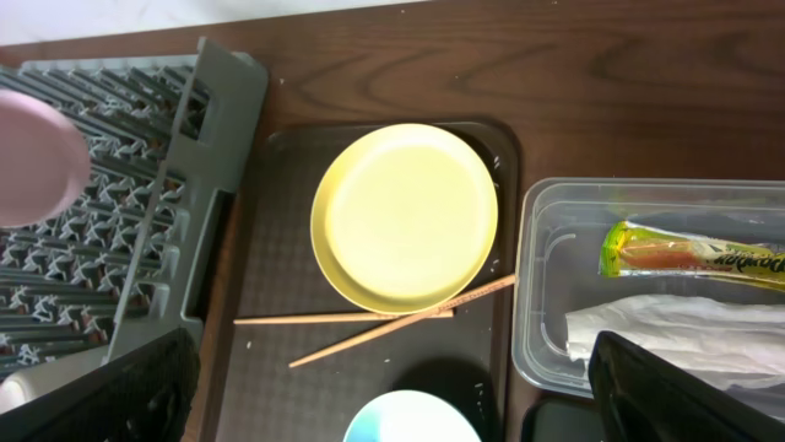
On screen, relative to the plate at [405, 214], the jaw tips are lower.
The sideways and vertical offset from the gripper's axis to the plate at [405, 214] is 14 mm right and 89 mm down.
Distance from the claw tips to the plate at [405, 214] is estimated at 305 mm.
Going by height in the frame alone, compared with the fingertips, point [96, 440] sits lower.
